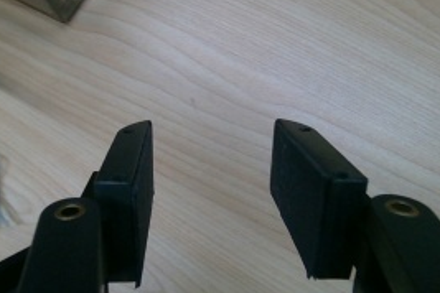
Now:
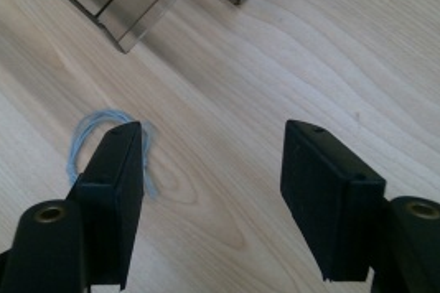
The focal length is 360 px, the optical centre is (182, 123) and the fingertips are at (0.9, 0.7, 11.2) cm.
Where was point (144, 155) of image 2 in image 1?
out of view
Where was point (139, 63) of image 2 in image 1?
out of view
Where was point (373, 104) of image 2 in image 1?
[205, 87]
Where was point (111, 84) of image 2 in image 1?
out of view
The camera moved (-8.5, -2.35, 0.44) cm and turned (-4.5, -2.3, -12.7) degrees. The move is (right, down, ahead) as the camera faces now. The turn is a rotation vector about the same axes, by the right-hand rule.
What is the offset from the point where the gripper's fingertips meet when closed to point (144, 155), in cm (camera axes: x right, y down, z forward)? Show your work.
In image 1: out of view, so can't triangulate
Estimated depth ≈ 21.5 cm
Right of the camera = (x − centre x) × depth / focal length = (144 − 182) × 21.5 / 360 = -2.3 cm
Down from the camera = (y − centre y) × depth / focal length = (155 − 123) × 21.5 / 360 = 1.9 cm
Offset = (right, down, depth) − fingertips = (-2.3, 1.9, 21.5) − (0.9, 0.7, 11.2) = (-3.2, 1.2, 10.3) cm
If I closed now, would that point be between the fingertips? no
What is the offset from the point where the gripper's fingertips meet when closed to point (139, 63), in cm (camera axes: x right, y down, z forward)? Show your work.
In image 1: out of view, so can't triangulate
Estimated depth ≈ 22.9 cm
Right of the camera = (x − centre x) × depth / focal length = (139 − 182) × 22.9 / 360 = -2.7 cm
Down from the camera = (y − centre y) × depth / focal length = (63 − 123) × 22.9 / 360 = -3.8 cm
Offset = (right, down, depth) − fingertips = (-2.7, -3.8, 22.9) − (0.9, 0.7, 11.2) = (-3.6, -4.5, 11.7) cm
If I closed now, would that point be between the fingertips? no
